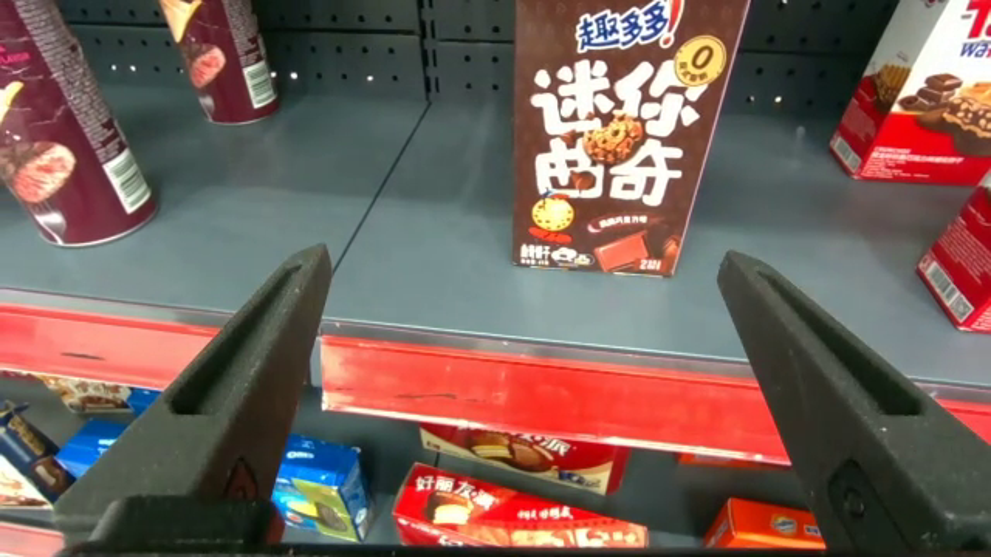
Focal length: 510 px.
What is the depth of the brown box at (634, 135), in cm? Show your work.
Actual span ≈ 8.3 cm
Edge pixels: (515, 131), (710, 138)
Span in the image = √((710 - 515)² + (138 - 131)²) = 195 px
Distance from the camera = focal length · actual span / span in the image = 510 · 8.3 / 195 = 21.7 cm
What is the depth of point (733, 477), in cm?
59.3
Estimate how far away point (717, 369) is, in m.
0.230
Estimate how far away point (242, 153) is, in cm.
38.5
